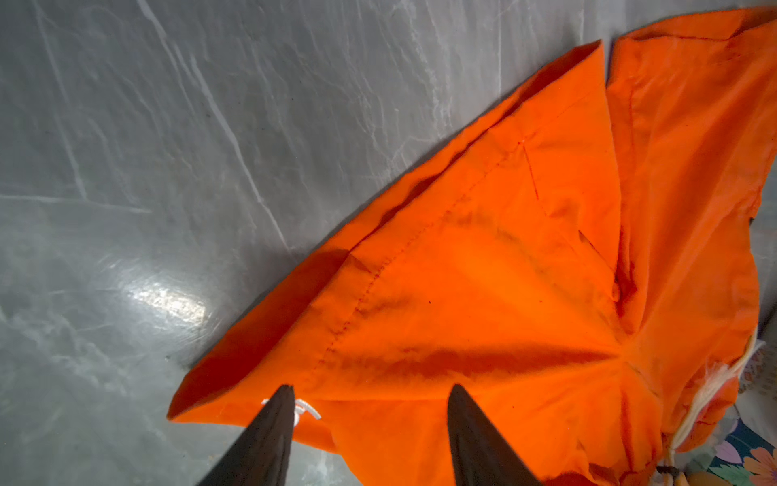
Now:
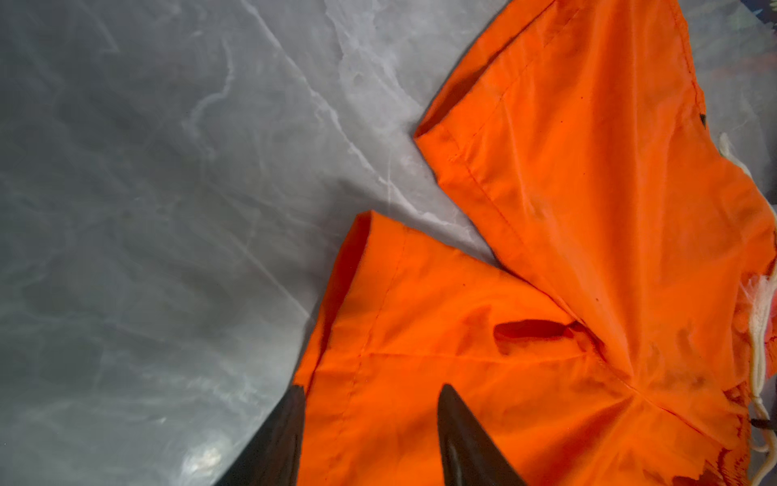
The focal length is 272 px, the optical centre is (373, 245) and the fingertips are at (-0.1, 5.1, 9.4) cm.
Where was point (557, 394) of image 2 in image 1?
[586, 305]
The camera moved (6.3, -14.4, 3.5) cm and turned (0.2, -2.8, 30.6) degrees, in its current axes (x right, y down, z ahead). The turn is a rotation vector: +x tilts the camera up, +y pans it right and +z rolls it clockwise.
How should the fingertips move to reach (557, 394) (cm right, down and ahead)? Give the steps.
Same point in image 1: (586, 305)
Lens distortion: small
Without the rotation = (586, 305) rotated by (-0.2, 2.8, -30.6) degrees = (609, 183)
Shift in y = 183 − 394 = -211 px
Pixels from centre = 183 − 245 = -62 px
Depth = (focal length × move down − pixels from centre × move ahead) ÷ shift = (272 × (-14.4) − (-62) × 3.5) ÷ (-211) = (-3916.8 − (-217)) ÷ (-211) = -3699.8 ÷ (-211) = 17.5 cm
Right of the camera ≈ 11.9 cm
Down from the camera ≈ 9.0 cm
Offset = (right, down, depth) − fingertips = (11.9, 9.0, 17.5) − (-0.1, 5.1, 9.4) = (12.0, 3.9, 8.1) cm
Would closing now pinch that exact spot? no
